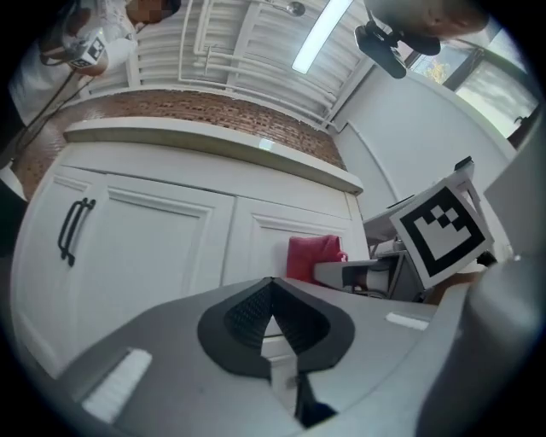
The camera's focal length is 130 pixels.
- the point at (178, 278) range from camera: 143 millimeters.
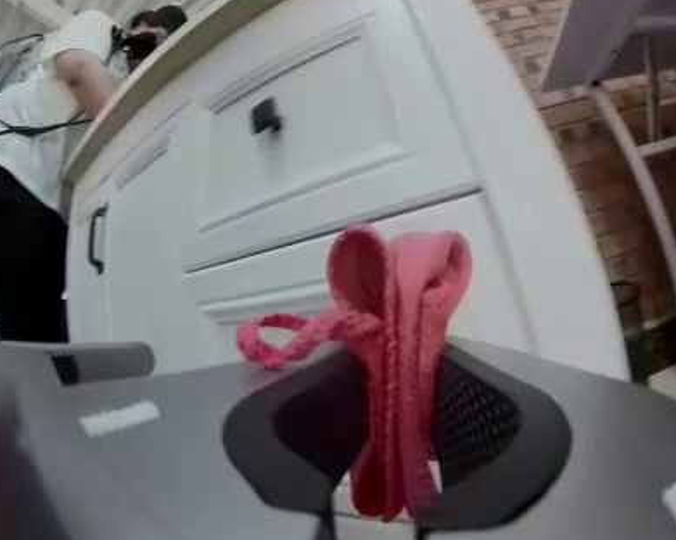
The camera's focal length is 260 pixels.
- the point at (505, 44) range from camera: 480 millimeters.
